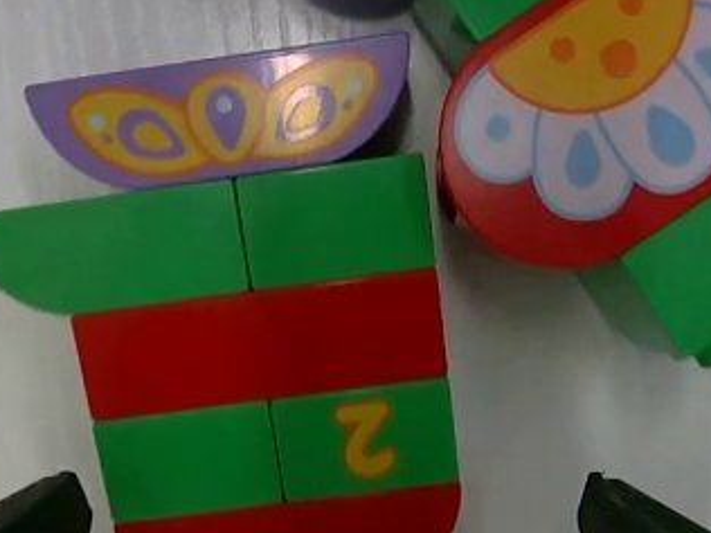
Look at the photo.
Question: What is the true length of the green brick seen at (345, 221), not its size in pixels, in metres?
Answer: 0.031 metres

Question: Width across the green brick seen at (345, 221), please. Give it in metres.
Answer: 0.019 metres

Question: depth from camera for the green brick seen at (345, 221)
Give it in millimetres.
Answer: 148 millimetres

